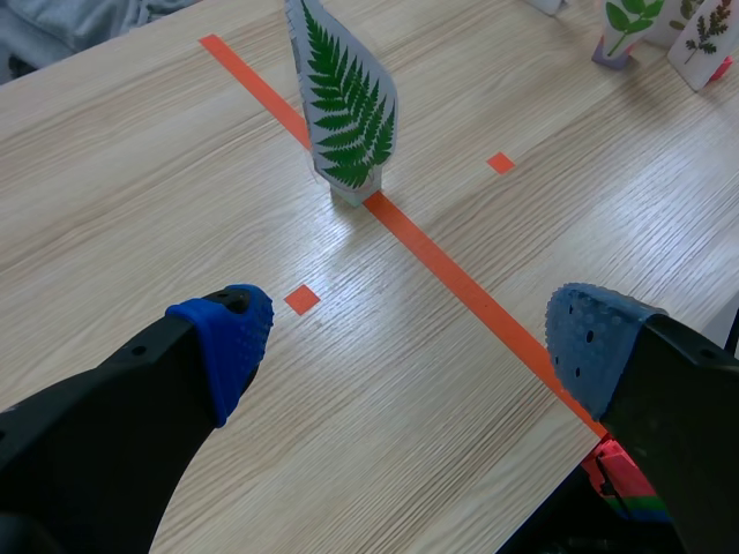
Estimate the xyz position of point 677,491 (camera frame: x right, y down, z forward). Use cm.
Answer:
(5.6, 3.8, 8.3)

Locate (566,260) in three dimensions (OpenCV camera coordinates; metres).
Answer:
(0.154, -0.021, 0.361)

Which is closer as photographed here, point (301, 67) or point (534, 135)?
point (301, 67)

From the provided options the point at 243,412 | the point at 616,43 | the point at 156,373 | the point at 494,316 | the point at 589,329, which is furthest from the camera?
the point at 616,43

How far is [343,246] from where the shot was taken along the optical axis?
366 millimetres

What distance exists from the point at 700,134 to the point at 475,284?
28.5 centimetres

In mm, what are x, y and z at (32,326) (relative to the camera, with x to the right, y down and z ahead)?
(-252, 29, 331)

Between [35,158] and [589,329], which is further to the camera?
[35,158]

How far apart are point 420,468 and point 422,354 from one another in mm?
76

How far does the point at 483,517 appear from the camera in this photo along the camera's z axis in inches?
10.82

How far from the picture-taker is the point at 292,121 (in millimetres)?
431

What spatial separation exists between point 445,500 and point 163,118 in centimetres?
41.3

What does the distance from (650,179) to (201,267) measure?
0.39 meters

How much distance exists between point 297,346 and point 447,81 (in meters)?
0.31

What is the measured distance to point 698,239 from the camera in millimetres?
371

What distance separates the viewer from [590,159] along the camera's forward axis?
0.41m

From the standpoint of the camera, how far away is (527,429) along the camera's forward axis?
29.9cm

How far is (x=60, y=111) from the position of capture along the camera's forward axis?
43.5cm

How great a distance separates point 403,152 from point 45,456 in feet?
1.27

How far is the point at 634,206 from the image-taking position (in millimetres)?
387

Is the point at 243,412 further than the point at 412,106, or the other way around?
the point at 412,106

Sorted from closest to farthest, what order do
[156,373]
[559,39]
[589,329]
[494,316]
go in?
[156,373] → [589,329] → [494,316] → [559,39]

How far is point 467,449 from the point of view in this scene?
293 millimetres
